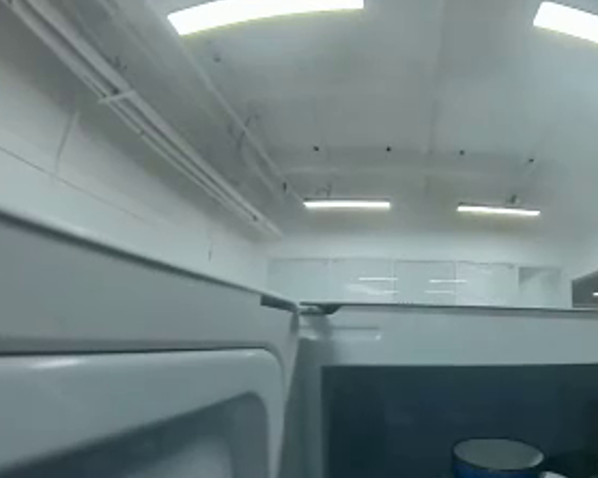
<question>What's the range from the camera to the point at (517, 106)?</question>
<answer>3.43 m</answer>
<question>Would you say the point at (551, 108) or the point at (239, 261) is farther from the camera?</question>
<answer>the point at (239, 261)</answer>
<question>How far away from the viewer does the point at (461, 97) sit?</question>
<answer>3.65 m</answer>
<question>From the viewpoint of this shot, is the point at (323, 229) under 10 m away?</question>
<answer>yes</answer>
